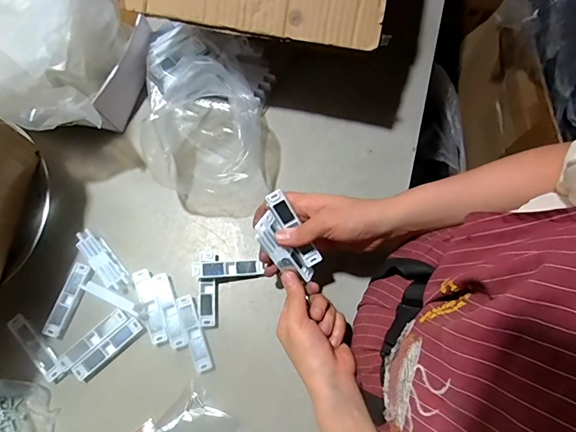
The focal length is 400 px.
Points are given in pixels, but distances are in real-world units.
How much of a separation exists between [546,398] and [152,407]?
17.20 inches

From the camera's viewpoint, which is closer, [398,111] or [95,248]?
[95,248]

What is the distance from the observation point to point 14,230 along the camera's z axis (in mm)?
474

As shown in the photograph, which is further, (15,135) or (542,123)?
(542,123)

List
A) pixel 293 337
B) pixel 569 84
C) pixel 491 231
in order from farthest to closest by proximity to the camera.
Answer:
pixel 569 84
pixel 293 337
pixel 491 231

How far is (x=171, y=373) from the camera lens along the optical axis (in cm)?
49.0

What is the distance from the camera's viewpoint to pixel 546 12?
0.61m

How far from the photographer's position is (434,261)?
398mm

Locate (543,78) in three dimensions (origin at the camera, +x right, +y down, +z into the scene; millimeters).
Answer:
(402, -216, 628)

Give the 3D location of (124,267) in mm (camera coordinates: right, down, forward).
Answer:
(-211, 67, 515)

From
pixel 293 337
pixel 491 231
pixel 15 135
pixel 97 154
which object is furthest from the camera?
pixel 97 154

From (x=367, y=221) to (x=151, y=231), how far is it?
0.30 metres

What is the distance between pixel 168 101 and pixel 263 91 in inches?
5.29

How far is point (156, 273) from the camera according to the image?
521 mm

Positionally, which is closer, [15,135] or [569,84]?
[15,135]

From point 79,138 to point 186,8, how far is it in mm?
258

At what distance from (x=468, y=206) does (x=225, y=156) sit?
31.6 cm

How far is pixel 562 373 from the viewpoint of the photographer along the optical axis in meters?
0.20

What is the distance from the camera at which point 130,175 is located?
559 mm

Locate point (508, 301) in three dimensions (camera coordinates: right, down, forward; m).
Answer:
(0.129, 0.050, 0.228)

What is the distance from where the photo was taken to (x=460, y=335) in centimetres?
24.9

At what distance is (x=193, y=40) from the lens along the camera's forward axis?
1.692ft

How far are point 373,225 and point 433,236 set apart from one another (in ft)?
0.24
